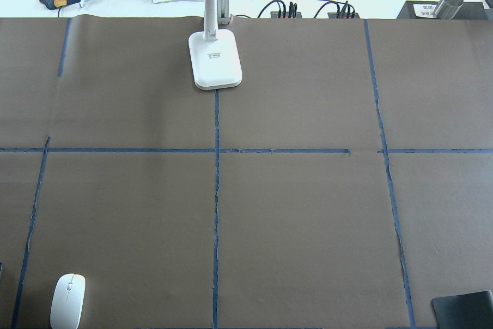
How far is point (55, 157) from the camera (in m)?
0.890
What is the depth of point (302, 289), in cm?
78.7
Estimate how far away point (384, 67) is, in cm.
98.7
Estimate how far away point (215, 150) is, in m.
0.897
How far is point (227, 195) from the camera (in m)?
0.860
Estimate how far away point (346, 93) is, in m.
0.966
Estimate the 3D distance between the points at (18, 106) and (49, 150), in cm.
15.5
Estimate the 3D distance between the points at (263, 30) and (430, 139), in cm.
51.4
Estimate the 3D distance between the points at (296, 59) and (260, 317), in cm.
65.7
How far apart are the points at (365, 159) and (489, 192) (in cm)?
28.5
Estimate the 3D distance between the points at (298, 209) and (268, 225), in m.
0.079
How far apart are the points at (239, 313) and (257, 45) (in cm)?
69.1
